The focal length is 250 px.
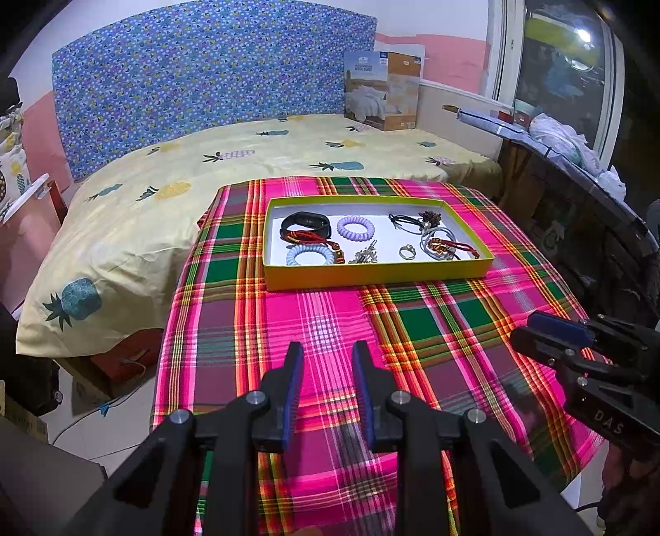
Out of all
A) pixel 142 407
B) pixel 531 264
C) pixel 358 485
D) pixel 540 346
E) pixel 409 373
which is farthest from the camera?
pixel 142 407

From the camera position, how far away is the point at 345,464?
14.6 centimetres

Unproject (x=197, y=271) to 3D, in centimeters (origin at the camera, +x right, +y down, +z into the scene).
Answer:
(-15.2, -1.3, 27.1)

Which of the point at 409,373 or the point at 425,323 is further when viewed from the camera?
the point at 425,323

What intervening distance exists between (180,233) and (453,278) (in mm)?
495

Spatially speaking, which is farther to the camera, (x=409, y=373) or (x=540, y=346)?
(x=409, y=373)

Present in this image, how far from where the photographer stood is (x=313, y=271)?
0.245m

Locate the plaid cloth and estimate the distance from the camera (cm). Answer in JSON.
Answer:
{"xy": [330, 322], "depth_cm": 23.5}

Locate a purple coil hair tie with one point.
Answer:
(356, 226)

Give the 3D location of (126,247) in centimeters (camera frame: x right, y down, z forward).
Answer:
(-41.8, -7.4, 40.4)

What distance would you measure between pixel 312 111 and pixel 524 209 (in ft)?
4.521

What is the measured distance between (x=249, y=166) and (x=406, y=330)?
2.330ft

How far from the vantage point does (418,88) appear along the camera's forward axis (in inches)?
45.36

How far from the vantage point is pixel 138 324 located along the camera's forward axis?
18.42 inches

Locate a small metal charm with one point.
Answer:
(365, 257)

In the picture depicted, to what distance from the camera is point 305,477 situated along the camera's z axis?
0.137 m

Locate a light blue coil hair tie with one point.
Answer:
(309, 257)

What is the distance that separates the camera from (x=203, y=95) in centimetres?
93.3

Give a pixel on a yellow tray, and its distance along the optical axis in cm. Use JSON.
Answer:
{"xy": [375, 275], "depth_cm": 25.9}

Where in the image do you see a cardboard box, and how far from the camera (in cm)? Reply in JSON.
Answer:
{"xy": [384, 91], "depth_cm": 109.7}

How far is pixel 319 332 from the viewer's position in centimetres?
22.6

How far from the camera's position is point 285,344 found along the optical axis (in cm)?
21.5

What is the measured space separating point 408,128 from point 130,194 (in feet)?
5.050
